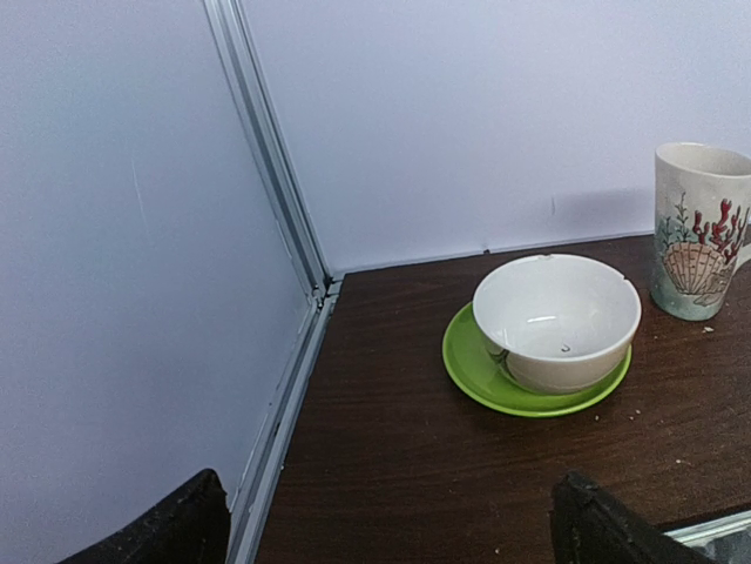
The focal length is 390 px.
To move the shell mug off the picture by the shortest route, should it be slid left or right?
right
Mirror this picture across its vertical midline: is the shell mug now left or right of centre?
left
